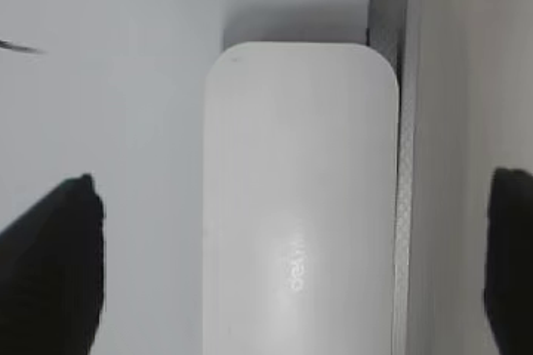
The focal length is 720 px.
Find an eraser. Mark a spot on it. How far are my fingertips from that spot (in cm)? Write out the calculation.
Where the fingertips would meet: at (292, 223), depth ≈ 12.1 cm
Eraser: at (301, 246), depth ≈ 24.3 cm
Ahead = object depth − fingertip depth = 24.3 − 12.1 = 12.2 cm
Right of the fingertips ≈ 0.2 cm
Down from the fingertips ≈ 3.3 cm
Straight-line distance = √(ahead² + right² + down²) = √(12.2² + 0.2² + 3.3²) = 12.6 cm
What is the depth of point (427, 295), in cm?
27.2
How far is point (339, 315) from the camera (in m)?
0.24
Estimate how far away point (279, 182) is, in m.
0.24
